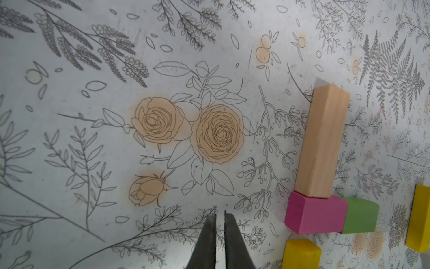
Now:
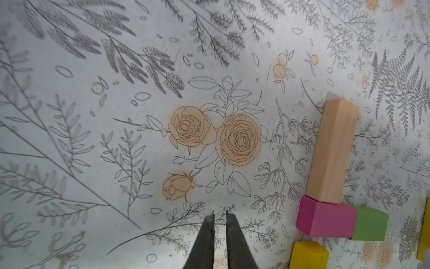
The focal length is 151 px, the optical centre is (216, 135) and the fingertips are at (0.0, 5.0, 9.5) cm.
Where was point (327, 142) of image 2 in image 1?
[316, 133]
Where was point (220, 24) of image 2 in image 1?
out of view
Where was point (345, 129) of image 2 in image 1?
[334, 118]
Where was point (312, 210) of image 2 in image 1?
[301, 206]
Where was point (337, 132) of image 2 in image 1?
[327, 122]
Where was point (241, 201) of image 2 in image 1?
[223, 202]
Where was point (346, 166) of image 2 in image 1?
[336, 158]
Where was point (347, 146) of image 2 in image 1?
[337, 137]
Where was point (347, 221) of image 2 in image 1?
[338, 215]
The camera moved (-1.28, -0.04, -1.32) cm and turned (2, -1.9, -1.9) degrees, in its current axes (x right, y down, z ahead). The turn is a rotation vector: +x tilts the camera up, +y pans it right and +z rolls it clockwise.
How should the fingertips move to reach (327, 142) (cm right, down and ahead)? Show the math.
Match in image 1: (316, 133)
Lens distortion: small
Corrected for the turn = (316, 133) rotated by (-2, 1.9, 1.9) degrees = (323, 142)
Disparity in x = 323 - 327 = -4 px, too small to triangulate
Estimated depth ~ 13.5 cm
Right of the camera = (x - centre x) * depth / focal length = (327 - 216) * 13.5 / 151 = 9.9 cm
Down from the camera = (y - centre y) * depth / focal length = (142 - 135) * 13.5 / 151 = 0.6 cm
From the fingertips = (right, down, depth) - fingertips = (9.9, 0.6, 13.5) - (0.0, 5.0, 9.5) = (9.9, -4.4, 4.0) cm
Would the fingertips close on that exact spot? no
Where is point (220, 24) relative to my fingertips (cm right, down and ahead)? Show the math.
Match in image 1: out of view, so can't triangulate
Estimated depth ~ 10.7 cm
Right of the camera ~ 0.2 cm
Down from the camera ~ -7.4 cm
From the fingertips = (right, down, depth) - fingertips = (0.2, -7.4, 10.7) - (0.0, 5.0, 9.5) = (0.2, -12.4, 1.2) cm
Would the fingertips close on that exact spot? no
